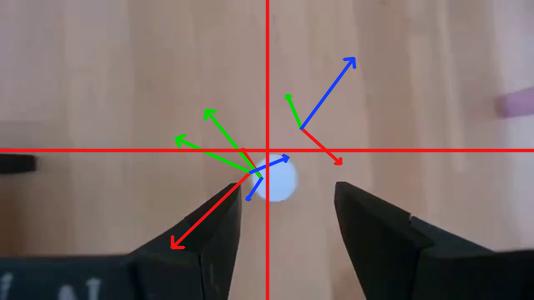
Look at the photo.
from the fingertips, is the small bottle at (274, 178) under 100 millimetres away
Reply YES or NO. YES
